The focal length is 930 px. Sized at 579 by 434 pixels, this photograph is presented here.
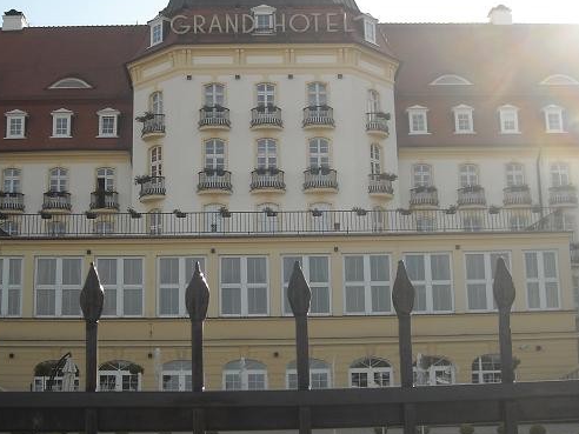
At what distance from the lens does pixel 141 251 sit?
31.3 meters

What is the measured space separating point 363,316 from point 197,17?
643 inches

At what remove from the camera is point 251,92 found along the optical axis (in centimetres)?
4043

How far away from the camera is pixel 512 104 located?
46.9 m

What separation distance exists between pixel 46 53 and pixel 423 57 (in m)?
20.2

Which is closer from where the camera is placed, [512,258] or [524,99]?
[512,258]

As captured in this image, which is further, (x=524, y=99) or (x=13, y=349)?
(x=524, y=99)

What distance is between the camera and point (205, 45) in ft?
131

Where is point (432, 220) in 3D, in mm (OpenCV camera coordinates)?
(5325, 120, 35269)

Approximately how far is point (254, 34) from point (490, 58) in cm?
1554

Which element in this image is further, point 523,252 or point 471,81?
point 471,81

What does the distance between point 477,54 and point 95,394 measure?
4728 cm

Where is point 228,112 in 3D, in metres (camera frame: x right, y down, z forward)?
(-2.61, -4.52, 40.00)

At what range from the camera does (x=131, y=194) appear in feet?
143

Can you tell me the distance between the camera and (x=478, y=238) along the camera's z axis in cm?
3225

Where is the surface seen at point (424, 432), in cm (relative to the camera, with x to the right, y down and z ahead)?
(400, 642, 2848)

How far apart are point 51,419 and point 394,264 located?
26.6 metres

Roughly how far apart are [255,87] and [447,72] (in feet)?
40.3

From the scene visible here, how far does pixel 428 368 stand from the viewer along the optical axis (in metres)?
31.7

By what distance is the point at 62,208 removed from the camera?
144ft

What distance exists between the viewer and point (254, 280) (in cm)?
3140
